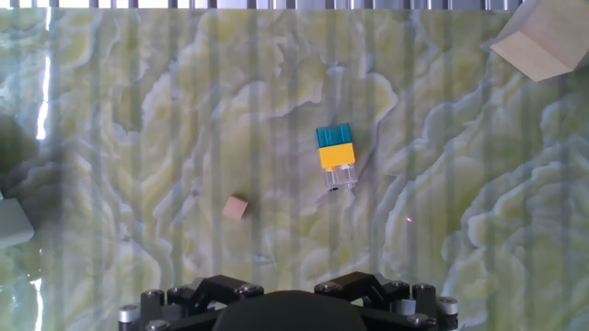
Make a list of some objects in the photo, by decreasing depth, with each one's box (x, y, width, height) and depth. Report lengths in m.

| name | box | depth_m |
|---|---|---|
| small wooden cube | [223, 196, 25, 25] | 0.408 |
| yellow and teal block | [317, 123, 40, 67] | 0.396 |
| white plastic object | [0, 195, 34, 54] | 0.395 |
| large wooden block | [491, 0, 98, 82] | 0.369 |

